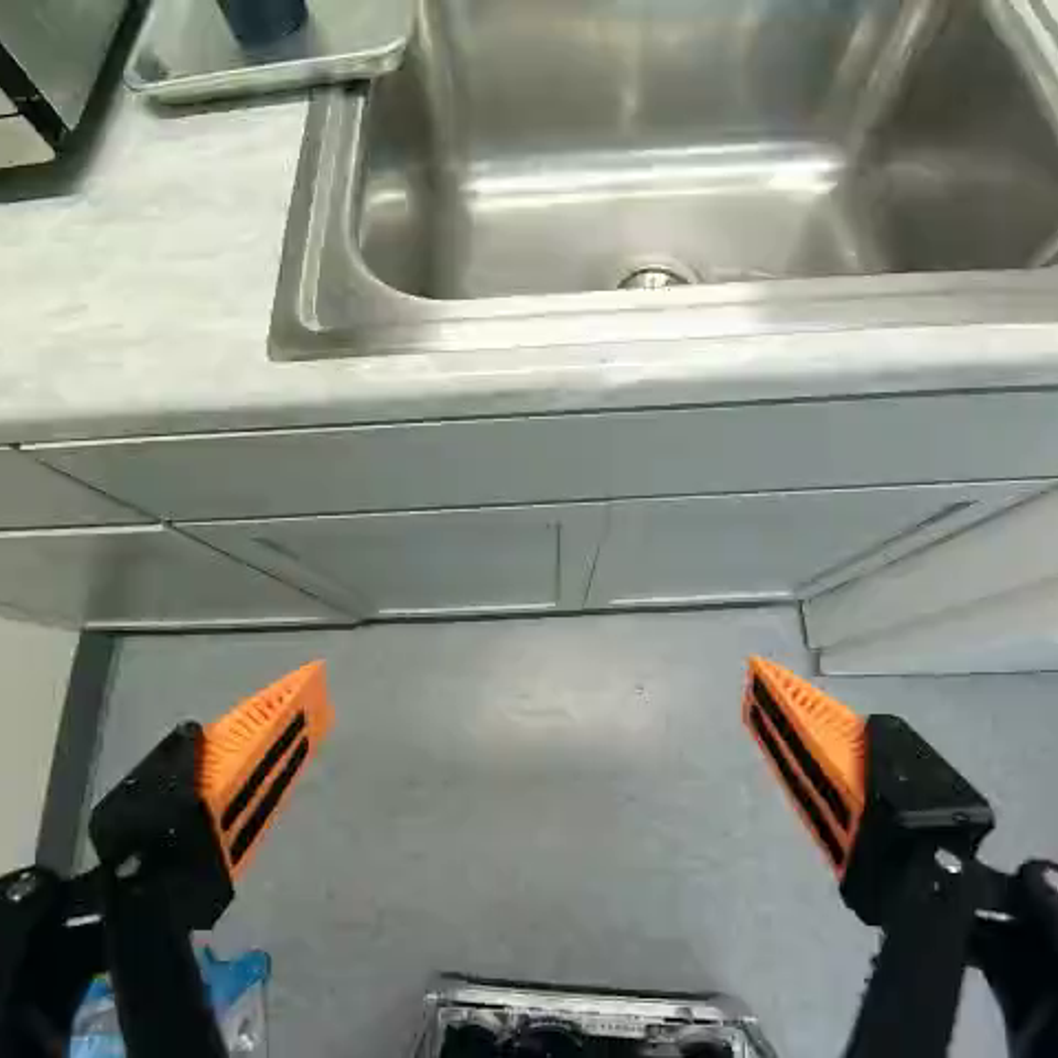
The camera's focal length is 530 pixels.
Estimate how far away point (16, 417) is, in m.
0.356
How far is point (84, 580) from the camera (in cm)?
72.1
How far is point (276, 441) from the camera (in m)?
0.383
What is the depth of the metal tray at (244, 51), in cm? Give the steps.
Physical span ≈ 21.4 cm
Opposite edges: (135, 51), (402, 51)
Span in the image = 402 - 135 = 267 px
Depth = focal length * physical span / span in the image = 530 * 21.4 / 267 = 42.5 cm
